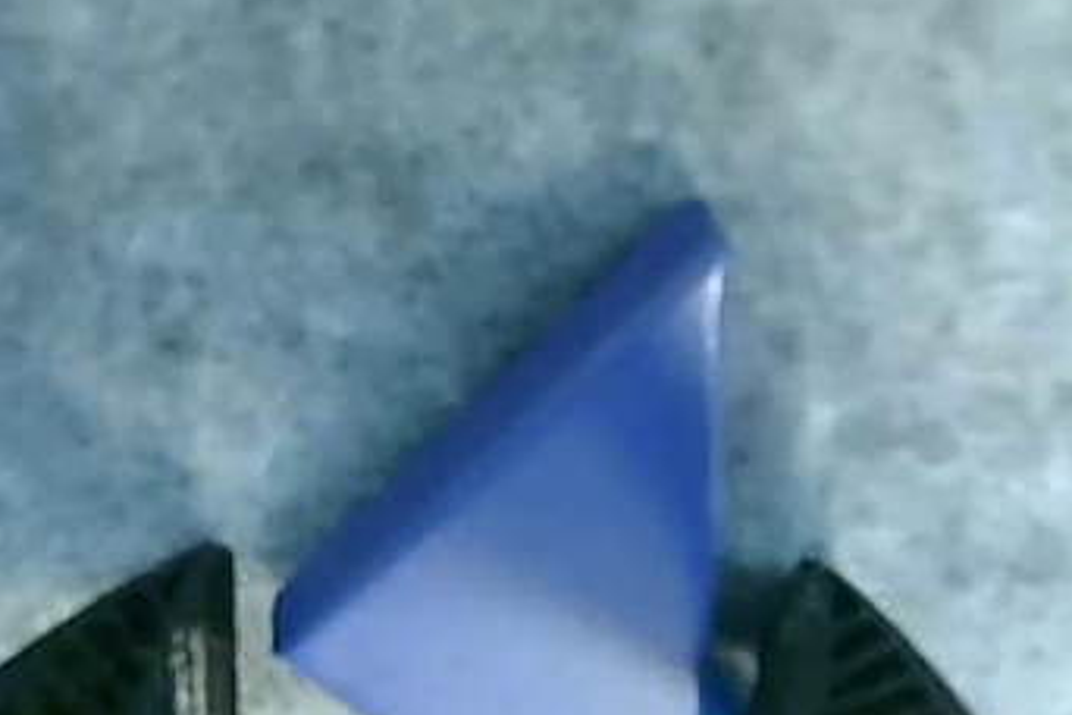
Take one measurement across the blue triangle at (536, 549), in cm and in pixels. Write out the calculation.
True size ≈ 3.0 cm
Edge pixels: (333, 531), (714, 565)
Size in the image = √((714 - 333)² + (565 - 531)²) = 383 px
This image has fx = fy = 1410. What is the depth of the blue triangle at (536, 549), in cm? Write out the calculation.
Depth = focal length × true size / size in the image = 1410 × 3.0 / 383 = 11.0 cm
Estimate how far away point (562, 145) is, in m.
0.102
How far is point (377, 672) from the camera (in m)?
0.112
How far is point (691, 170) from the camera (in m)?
0.103
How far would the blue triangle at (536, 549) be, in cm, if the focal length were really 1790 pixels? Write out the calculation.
Depth = focal length × true size / size in the image = 1790 × 3.0 / 383 = 14.0 cm
